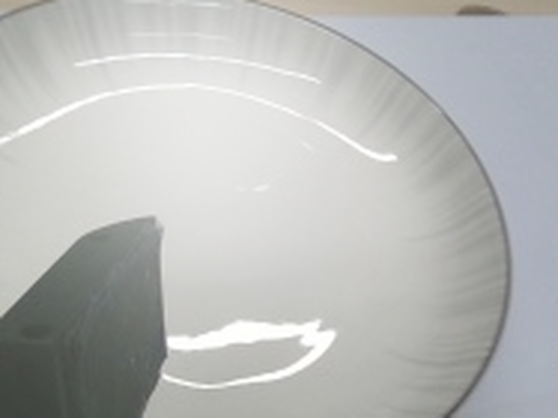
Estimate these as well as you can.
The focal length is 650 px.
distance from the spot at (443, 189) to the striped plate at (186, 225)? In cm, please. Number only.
8.9
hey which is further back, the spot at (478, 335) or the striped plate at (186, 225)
striped plate at (186, 225)
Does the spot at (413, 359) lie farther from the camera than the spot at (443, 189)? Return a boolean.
false
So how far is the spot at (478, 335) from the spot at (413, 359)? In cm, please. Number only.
2.0
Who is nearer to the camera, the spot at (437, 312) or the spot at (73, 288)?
spot at (73, 288)
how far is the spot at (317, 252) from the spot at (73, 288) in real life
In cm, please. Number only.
13.9
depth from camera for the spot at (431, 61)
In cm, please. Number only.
30.3
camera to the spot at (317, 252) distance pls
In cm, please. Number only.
21.4
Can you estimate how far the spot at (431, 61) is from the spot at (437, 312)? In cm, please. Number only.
14.7
